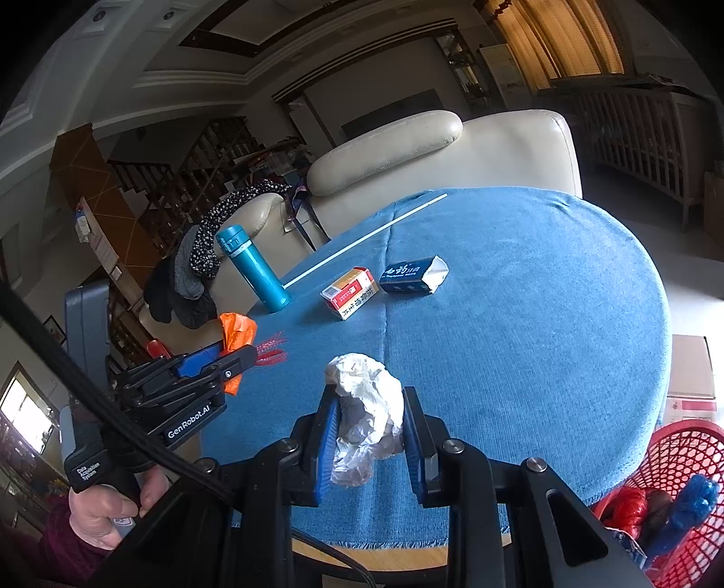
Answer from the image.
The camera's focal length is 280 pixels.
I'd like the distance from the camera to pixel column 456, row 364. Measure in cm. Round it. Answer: 29 cm
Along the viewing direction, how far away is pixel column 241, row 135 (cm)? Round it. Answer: 376 cm
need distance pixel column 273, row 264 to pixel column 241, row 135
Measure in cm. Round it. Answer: 445 cm
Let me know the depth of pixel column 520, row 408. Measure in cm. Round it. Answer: 21 cm
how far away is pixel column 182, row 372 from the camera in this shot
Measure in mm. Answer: 193 mm
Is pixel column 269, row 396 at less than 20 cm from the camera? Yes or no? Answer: no
